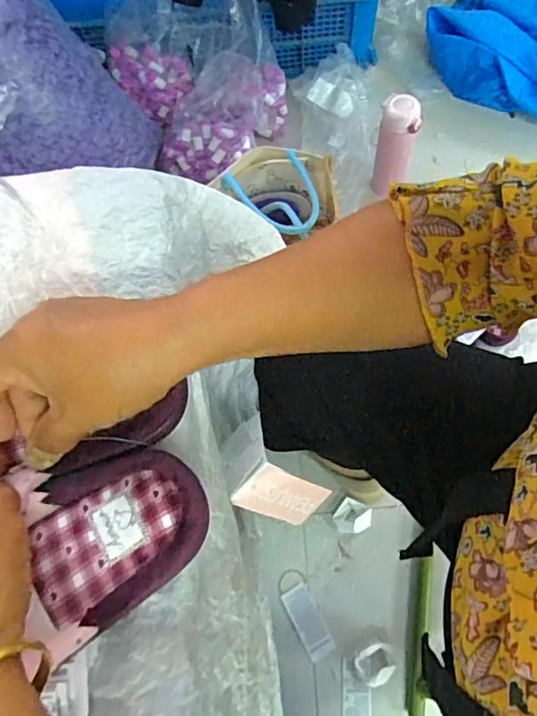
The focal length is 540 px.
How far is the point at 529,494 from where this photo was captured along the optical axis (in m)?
0.275

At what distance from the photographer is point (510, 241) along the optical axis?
278 mm

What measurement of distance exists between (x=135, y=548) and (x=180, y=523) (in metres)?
0.027

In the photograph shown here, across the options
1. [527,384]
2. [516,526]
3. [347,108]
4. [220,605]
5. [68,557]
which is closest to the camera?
[516,526]

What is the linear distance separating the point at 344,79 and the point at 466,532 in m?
0.956

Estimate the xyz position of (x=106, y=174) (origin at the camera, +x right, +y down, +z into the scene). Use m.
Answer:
(-0.130, -0.153, 0.438)

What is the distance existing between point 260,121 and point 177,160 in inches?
7.67

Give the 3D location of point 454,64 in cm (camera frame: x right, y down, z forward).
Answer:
(38.6, -61.2, 102.9)

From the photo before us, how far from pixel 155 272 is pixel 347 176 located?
0.719 metres

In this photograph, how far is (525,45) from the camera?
99.9 centimetres

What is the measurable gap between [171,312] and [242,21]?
81.7 cm

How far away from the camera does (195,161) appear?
3.252ft

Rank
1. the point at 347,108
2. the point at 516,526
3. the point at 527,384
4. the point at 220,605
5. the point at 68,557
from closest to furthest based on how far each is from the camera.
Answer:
the point at 516,526 → the point at 68,557 → the point at 220,605 → the point at 527,384 → the point at 347,108

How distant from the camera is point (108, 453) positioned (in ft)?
1.130

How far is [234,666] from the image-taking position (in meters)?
0.392

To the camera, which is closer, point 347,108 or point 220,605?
point 220,605

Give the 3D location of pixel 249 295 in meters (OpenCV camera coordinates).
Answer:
(-0.009, -0.035, 0.283)

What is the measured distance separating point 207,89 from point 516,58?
0.626 metres

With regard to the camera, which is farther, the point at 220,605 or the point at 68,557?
the point at 220,605

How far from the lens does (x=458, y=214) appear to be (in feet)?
0.919

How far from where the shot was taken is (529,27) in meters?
1.030

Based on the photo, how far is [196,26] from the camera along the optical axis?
36.29 inches
